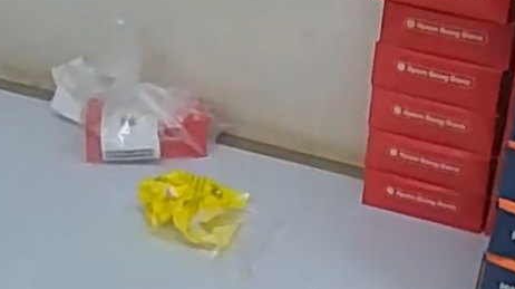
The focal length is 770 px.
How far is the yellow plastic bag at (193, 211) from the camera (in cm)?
99.4
